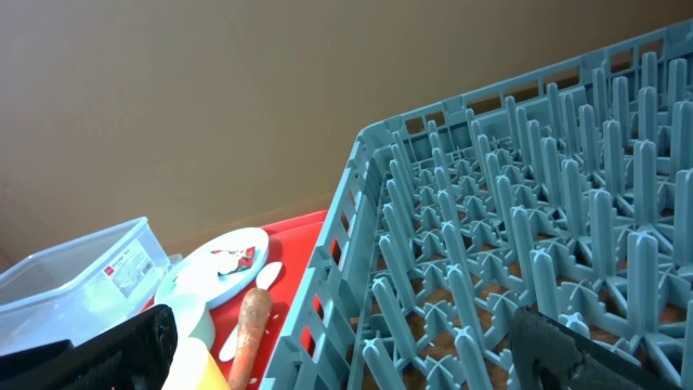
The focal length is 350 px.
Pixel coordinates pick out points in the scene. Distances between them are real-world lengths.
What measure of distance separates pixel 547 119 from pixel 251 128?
0.465 m

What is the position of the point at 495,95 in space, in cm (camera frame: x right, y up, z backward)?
(22.9, 14.8, -52.6)

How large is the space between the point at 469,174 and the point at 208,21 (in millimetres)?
460

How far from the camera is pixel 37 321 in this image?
491 millimetres

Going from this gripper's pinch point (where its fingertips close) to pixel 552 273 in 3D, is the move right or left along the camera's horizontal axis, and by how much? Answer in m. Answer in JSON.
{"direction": "right", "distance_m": 0.132}

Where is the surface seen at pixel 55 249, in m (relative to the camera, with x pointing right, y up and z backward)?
(-0.544, -0.104, -0.659)

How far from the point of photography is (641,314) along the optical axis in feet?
0.728

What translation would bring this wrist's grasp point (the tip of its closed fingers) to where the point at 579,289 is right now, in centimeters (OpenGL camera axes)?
(17.0, -3.3, -15.4)

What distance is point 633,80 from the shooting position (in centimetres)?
47.0

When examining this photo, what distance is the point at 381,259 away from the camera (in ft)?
1.362

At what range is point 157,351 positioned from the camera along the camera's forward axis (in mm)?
86

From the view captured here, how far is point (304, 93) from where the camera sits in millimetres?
579

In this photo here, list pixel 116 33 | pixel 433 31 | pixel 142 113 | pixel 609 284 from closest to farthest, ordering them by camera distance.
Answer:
pixel 609 284, pixel 433 31, pixel 116 33, pixel 142 113

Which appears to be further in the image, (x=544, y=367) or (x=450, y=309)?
(x=450, y=309)

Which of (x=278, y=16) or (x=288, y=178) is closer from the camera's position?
(x=278, y=16)

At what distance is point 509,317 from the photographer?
0.274 metres

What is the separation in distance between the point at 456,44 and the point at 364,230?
0.318 meters

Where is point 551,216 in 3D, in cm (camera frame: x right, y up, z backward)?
(21.1, -2.2, -35.4)

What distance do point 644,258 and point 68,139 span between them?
86.4 centimetres

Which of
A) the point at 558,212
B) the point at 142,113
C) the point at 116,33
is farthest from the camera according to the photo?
the point at 142,113

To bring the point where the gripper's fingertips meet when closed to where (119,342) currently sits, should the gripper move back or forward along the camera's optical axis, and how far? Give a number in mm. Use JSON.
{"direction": "back", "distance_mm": 23}

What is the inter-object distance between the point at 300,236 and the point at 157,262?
0.263 metres

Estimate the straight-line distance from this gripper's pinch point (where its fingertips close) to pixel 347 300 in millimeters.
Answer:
243

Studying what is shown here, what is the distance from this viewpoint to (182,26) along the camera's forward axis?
1.814 ft

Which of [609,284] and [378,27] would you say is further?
[378,27]

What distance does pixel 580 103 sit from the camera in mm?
470

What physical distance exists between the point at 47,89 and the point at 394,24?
24.72 inches
